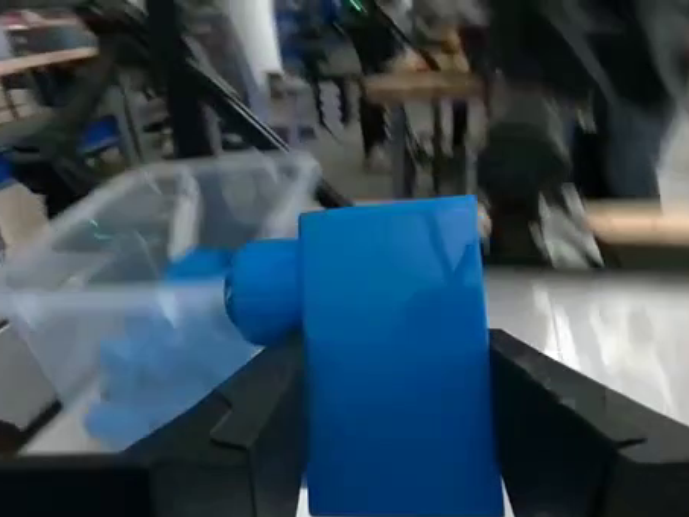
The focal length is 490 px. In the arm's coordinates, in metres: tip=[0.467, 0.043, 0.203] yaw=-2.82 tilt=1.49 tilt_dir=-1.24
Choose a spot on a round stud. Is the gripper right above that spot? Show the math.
Round stud: at (257, 292)
Spot straight below the gripper: (388, 357)
Gap right in the image ≈ -0.028 m
Gap up in the image ≈ 0.003 m
Image right, in the arm's axes = (cos(yaw), sin(yaw)) = (cos(-2.82), sin(-2.82)) = (-0.949, -0.316)
Image up, in the arm's axes = (-sin(yaw), cos(yaw)) = (0.316, -0.949)
Move = gap right × image right + gap up × image up = -0.028 × (-0.949, -0.316) + 0.003 × (0.316, -0.949) = (0.028, 0.006) m
New position = tip + move = (0.467, 0.043) + (0.028, 0.006) = (0.495, 0.049) m
Length of the move = √(0.028² + 0.006²) = 0.029 m
Lined up (within 0.02 m)? 0.029 ≥ 0.02, so no
